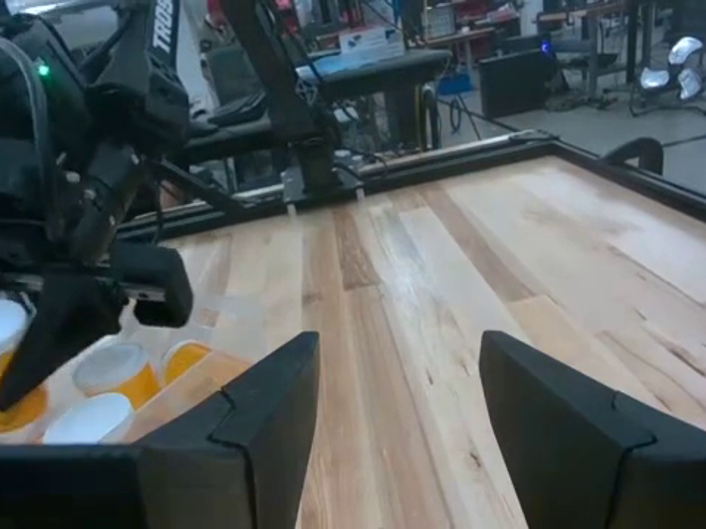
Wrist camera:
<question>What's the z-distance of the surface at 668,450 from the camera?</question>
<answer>5.6 cm.</answer>
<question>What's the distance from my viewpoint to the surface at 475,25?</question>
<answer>401.5 cm.</answer>
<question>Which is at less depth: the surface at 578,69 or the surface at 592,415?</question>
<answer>The surface at 592,415.</answer>
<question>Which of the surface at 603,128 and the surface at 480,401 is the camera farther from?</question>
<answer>The surface at 603,128.</answer>
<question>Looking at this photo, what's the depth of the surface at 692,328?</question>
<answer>33.4 cm.</answer>
